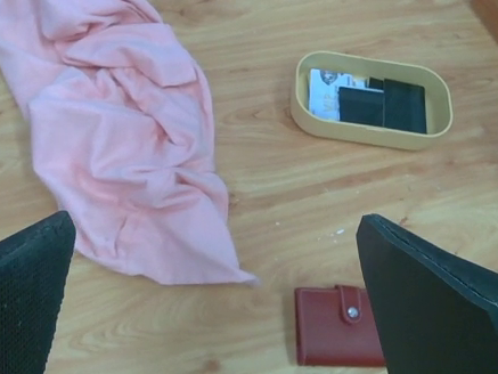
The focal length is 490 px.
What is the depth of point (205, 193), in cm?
52.3
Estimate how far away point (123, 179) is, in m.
0.496
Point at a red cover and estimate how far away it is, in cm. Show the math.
Pixel: (337, 339)
Opposite edges: (338, 285), (341, 365)
Span in the image = sqrt((341 - 338)^2 + (365 - 285)^2) = 80 px
Physical span: about 7.4 cm
Distance = focal length * physical span / span in the image = 490 * 7.4 / 80 = 45.3 cm
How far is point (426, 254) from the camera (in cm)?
10.4
